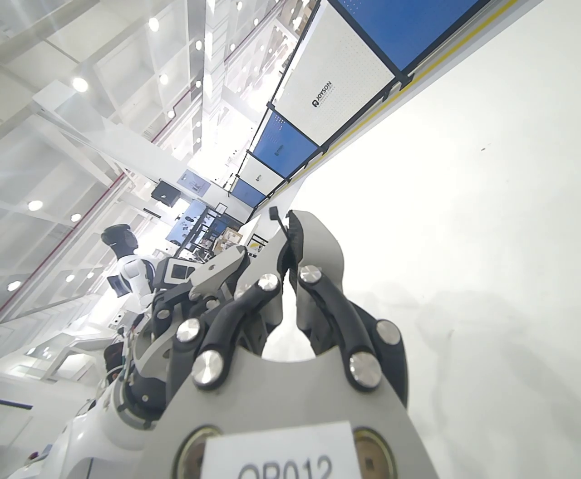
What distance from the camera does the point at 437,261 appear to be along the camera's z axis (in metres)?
0.180

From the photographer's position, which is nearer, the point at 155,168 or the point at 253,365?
the point at 253,365

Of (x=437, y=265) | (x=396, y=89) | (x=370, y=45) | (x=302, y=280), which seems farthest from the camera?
(x=396, y=89)

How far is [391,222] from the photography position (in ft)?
0.837

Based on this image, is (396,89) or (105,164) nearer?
(396,89)

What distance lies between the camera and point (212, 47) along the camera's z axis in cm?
389.5

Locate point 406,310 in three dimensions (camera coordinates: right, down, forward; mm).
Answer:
(91, 77, 181)

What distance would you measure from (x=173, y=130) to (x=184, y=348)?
543.5cm

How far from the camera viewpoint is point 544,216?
0.445 feet

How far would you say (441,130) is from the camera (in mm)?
269

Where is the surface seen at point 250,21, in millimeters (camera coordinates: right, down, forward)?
(-1180, -4476, 4431)

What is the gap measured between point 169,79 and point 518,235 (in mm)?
5269

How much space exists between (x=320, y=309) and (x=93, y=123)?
4.244 metres

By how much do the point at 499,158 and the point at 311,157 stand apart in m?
2.720

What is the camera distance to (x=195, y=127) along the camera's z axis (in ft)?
15.918

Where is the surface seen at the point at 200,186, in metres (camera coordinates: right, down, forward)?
(-1.896, -0.706, 3.657)

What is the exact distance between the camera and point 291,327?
1.040 ft

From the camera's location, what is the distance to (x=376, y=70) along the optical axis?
1617 millimetres

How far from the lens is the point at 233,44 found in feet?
14.479

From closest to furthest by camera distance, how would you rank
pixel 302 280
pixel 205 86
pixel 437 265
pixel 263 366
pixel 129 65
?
pixel 263 366
pixel 302 280
pixel 437 265
pixel 129 65
pixel 205 86

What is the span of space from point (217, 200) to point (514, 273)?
162.83 inches

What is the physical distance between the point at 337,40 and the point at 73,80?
10.809ft

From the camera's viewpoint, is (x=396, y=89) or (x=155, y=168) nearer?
(x=396, y=89)
